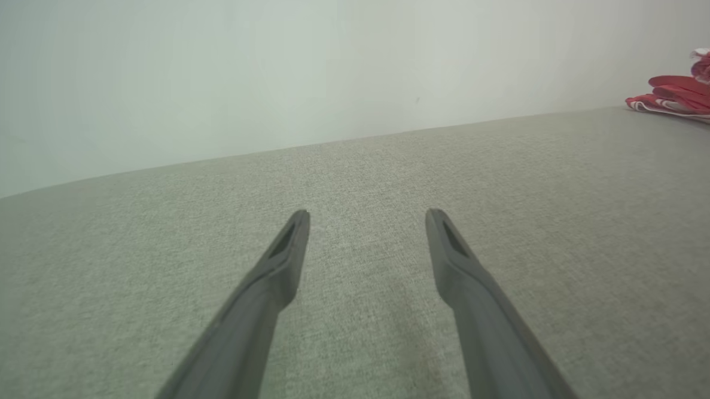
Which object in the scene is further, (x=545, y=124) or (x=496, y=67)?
(x=496, y=67)

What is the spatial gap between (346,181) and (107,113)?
381 millimetres

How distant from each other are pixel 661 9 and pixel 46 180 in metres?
1.120

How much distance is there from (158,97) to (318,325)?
1.375ft

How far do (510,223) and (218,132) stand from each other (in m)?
0.419

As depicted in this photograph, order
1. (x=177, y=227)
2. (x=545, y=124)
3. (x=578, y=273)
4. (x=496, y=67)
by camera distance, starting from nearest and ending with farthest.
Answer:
(x=578, y=273) → (x=177, y=227) → (x=545, y=124) → (x=496, y=67)

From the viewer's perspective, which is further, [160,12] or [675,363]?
[160,12]

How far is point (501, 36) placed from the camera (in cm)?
47.8

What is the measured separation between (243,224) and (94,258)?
0.090 meters

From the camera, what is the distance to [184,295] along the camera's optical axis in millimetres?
143

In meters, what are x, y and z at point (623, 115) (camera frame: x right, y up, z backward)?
(0.354, 0.111, -0.359)

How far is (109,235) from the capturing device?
19.2cm

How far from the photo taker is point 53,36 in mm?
339

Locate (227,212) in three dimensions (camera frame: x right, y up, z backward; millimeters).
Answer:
(-87, -9, -201)

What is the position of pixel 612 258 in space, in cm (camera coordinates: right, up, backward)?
(13.9, -3.2, -14.6)

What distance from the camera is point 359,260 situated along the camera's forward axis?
0.512ft

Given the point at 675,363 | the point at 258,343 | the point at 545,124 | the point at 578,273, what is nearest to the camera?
the point at 258,343

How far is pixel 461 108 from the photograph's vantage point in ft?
1.728

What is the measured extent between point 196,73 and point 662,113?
63.4cm

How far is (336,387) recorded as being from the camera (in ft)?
0.346

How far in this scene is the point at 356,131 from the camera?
0.497 m

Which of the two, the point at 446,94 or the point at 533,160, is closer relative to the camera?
the point at 533,160

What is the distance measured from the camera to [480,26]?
46.1cm
